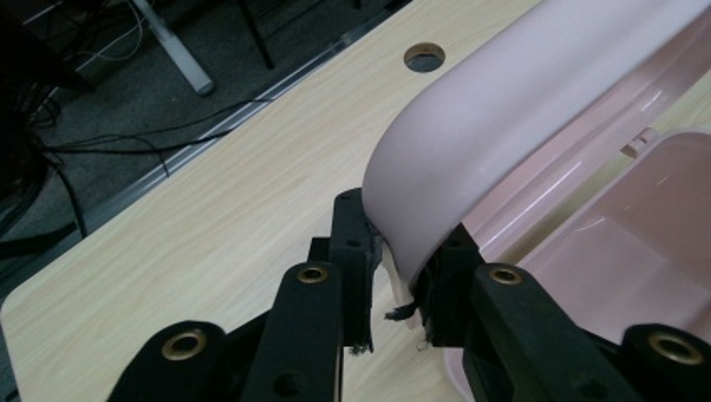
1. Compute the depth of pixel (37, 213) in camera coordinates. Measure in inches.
I'd estimate 48.7 inches.
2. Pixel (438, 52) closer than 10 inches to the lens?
nope
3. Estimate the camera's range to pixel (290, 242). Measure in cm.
The camera is 36.7 centimeters from pixel (290, 242).
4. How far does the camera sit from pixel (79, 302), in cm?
37.4 centimeters, roughly.
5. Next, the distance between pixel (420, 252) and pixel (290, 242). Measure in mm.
I get 298 millimeters.
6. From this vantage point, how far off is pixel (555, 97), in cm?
Roughly 7.1 centimeters from the viewpoint.
